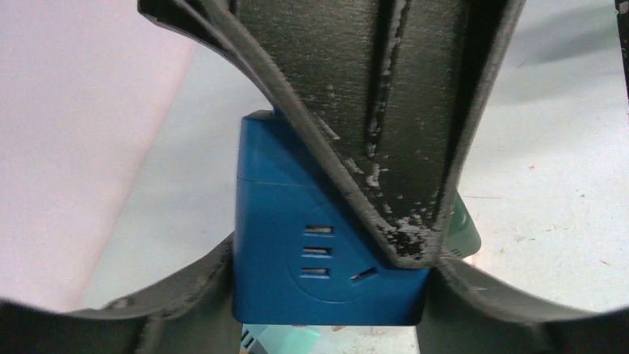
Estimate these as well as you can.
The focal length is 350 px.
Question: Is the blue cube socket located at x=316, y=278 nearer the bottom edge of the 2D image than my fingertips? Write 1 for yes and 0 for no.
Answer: 1

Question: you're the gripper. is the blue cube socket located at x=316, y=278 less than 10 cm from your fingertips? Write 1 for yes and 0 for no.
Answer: 1

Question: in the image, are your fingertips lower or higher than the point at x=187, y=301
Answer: higher

